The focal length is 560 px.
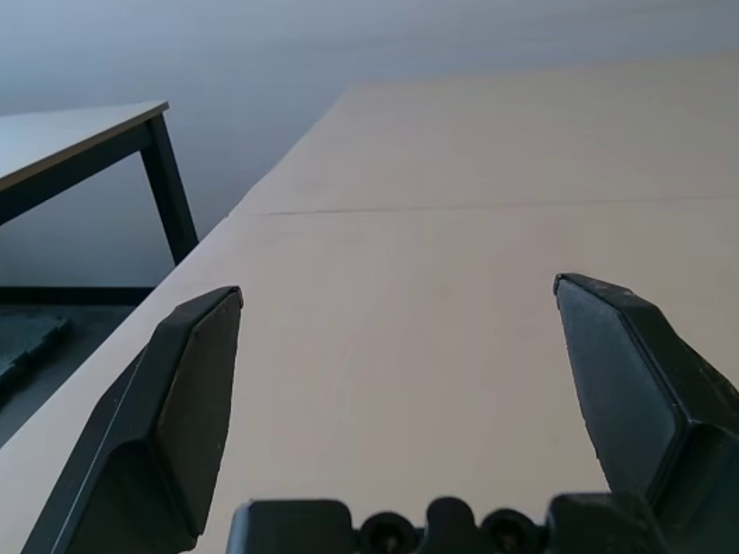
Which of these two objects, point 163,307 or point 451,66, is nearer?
point 163,307

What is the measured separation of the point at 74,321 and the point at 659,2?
190.0cm

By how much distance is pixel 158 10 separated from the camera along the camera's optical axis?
48.34 inches

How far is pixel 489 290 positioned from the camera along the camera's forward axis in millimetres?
342

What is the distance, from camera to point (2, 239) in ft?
6.023

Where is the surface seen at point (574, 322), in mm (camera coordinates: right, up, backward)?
(43, -10, -116)

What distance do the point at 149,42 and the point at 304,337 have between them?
3.970 feet

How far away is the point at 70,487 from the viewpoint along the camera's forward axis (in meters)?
0.071

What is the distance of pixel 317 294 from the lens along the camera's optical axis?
364 millimetres

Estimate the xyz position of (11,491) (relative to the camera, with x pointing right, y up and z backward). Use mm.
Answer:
(-159, -96, -240)

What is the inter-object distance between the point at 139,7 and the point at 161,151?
1.327 feet

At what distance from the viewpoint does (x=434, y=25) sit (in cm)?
109.5

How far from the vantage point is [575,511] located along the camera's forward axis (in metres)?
0.063

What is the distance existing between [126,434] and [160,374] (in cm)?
1.2

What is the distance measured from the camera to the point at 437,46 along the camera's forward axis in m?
1.112

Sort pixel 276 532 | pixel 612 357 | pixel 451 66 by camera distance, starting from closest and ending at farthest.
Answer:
1. pixel 276 532
2. pixel 612 357
3. pixel 451 66

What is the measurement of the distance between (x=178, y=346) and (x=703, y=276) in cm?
32.7

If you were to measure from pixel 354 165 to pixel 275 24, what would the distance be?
2.394 ft

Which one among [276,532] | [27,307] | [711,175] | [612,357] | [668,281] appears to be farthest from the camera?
[27,307]

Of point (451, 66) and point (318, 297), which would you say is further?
point (451, 66)

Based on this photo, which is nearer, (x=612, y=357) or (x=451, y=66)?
(x=612, y=357)

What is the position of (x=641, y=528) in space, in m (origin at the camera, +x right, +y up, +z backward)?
(0.030, -0.028, -0.061)

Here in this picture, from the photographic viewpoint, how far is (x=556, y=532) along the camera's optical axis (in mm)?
61
